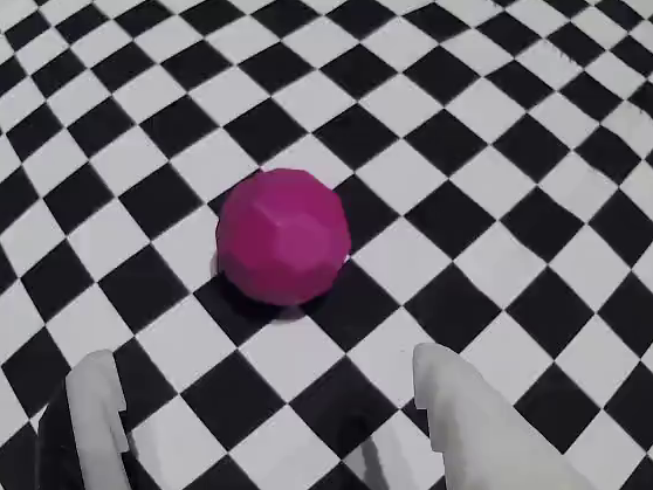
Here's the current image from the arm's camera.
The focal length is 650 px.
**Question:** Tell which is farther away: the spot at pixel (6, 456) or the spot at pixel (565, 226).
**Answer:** spot at pixel (565, 226)

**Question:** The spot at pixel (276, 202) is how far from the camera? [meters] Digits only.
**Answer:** 0.147

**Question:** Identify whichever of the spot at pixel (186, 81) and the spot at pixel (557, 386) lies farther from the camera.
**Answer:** spot at pixel (186, 81)

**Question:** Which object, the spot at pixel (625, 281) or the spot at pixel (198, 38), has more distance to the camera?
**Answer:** spot at pixel (198, 38)

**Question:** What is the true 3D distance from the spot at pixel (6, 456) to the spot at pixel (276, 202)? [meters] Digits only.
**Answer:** 0.103

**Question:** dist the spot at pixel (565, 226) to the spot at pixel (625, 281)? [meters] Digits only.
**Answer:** 0.025

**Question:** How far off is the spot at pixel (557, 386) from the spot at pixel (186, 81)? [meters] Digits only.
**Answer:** 0.152

